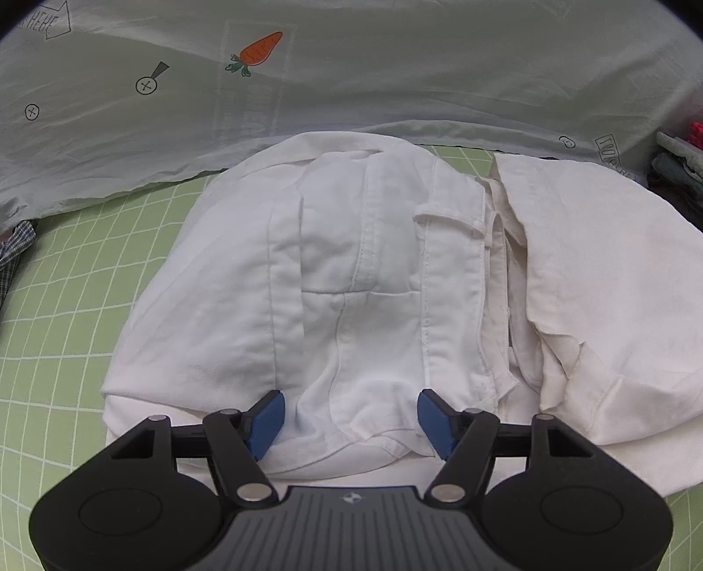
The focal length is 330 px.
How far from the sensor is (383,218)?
169 mm

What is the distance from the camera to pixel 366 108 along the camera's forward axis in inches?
13.97

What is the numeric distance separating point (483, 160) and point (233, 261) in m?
0.35

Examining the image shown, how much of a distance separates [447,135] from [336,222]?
0.31 m

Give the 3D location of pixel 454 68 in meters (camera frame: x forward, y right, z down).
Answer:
(0.313, 0.132, -0.319)

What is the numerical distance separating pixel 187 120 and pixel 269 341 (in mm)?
349

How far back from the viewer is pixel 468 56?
0.30 meters

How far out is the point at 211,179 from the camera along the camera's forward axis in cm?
32.0

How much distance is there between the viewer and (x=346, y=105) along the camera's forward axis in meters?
0.35

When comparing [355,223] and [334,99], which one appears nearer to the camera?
[355,223]

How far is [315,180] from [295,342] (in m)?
0.09

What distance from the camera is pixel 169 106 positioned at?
293mm

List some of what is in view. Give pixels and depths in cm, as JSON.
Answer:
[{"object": "green checked mat", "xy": [79, 281], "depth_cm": 24.7}, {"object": "pale carrot-print sheet", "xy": [351, 79], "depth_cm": 32.1}]

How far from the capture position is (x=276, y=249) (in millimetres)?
149

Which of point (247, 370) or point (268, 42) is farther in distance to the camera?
point (268, 42)

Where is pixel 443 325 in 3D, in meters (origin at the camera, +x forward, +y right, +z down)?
(0.167, 0.048, 0.003)

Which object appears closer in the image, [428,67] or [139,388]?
[139,388]

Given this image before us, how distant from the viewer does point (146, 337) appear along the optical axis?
5.53 inches
